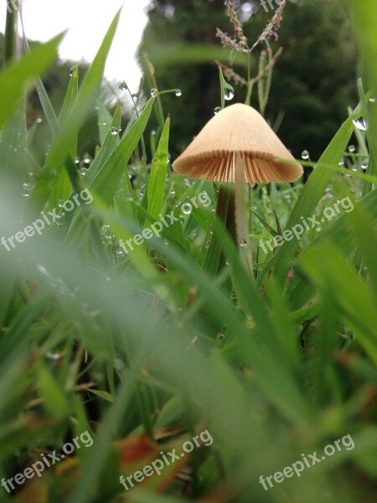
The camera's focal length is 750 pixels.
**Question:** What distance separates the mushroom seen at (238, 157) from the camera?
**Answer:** Approximately 14.6 cm

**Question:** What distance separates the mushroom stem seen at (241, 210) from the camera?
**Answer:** Approximately 14.1 cm

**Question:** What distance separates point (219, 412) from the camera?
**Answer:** Approximately 8.4 cm

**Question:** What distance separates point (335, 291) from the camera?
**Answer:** Approximately 8.6 cm

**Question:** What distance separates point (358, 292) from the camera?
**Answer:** Approximately 8.4 cm

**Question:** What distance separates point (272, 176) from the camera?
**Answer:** Approximately 17.7 cm

